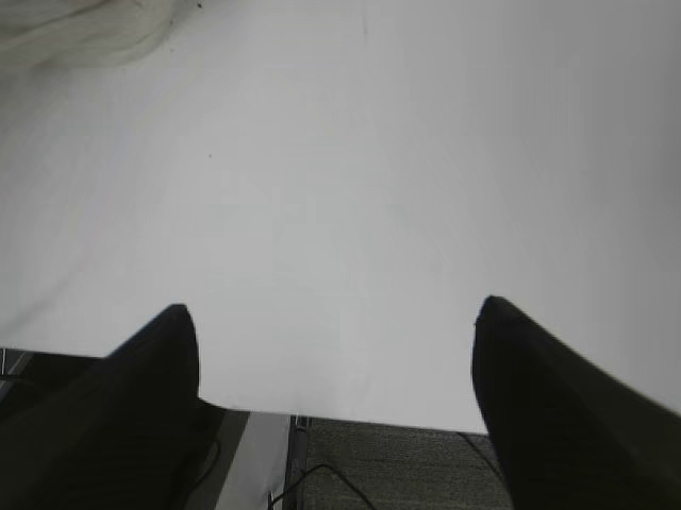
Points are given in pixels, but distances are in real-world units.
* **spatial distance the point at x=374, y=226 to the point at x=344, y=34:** 11.0cm
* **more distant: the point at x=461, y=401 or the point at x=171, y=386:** the point at x=461, y=401
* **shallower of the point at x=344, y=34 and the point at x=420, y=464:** the point at x=344, y=34
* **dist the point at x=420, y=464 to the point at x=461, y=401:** 91.3cm
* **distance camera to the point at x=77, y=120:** 30.0cm
